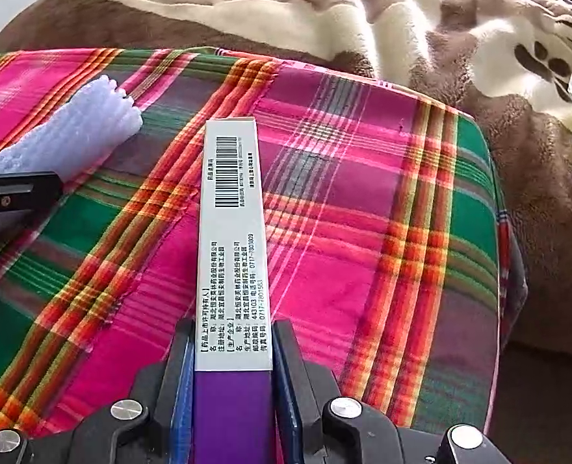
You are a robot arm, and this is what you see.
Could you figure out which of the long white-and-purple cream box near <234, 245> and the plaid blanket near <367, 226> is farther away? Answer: the plaid blanket
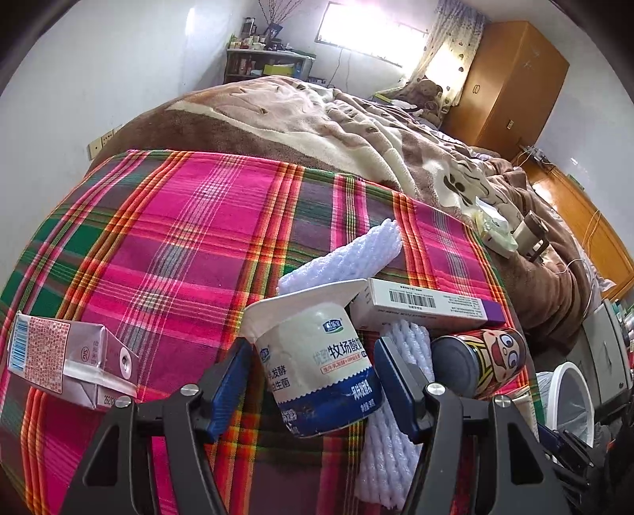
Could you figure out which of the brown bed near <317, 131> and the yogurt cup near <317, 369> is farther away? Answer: the brown bed
